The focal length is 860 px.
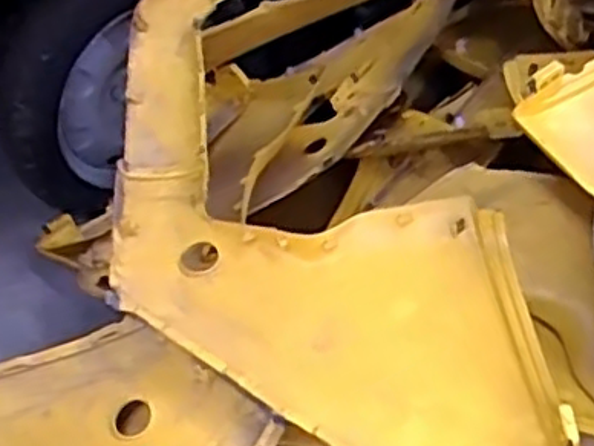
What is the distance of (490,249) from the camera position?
3.106 ft

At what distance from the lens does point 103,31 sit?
4.032 ft

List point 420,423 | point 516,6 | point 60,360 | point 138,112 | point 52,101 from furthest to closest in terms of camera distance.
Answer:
point 516,6, point 52,101, point 138,112, point 60,360, point 420,423

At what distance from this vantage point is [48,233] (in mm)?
1311

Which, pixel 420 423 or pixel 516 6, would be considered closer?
pixel 420 423

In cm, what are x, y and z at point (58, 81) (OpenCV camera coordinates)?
(-34.0, -20.1, 124.0)

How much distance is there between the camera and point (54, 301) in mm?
1249

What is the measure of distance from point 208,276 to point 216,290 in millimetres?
19

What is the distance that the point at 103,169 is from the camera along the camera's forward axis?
4.558 feet

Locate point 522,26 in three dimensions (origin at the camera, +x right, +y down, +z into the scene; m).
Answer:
(0.371, -0.321, 1.422)

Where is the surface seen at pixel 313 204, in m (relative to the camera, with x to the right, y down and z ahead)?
(0.025, -0.028, 1.345)

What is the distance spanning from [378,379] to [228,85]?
2.410ft

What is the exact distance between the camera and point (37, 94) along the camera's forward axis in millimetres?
1224

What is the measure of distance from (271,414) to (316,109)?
64.1cm

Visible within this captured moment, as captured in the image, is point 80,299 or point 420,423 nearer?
point 420,423

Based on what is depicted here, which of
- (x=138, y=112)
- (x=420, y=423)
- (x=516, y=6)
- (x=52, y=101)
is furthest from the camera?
(x=516, y=6)

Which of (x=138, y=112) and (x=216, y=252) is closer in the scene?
(x=216, y=252)

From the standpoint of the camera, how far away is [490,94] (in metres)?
1.360

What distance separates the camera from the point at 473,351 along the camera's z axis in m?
0.885

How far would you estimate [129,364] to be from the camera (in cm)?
94.1

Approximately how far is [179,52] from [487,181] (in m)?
0.461

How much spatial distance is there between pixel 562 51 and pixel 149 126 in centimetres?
62.9
